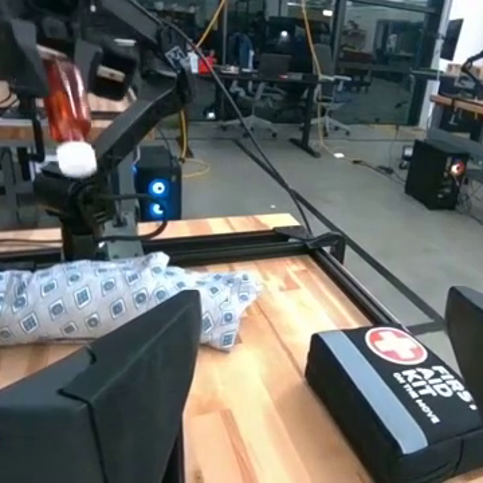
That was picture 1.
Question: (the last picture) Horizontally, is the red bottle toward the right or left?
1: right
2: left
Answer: 2

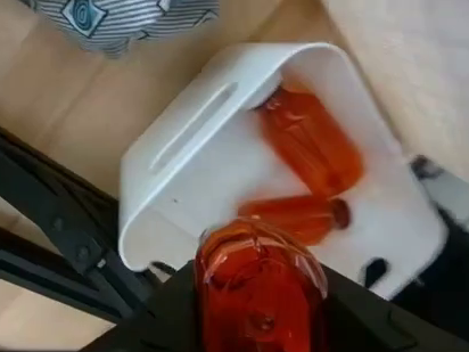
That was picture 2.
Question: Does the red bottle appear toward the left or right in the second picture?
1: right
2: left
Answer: 1

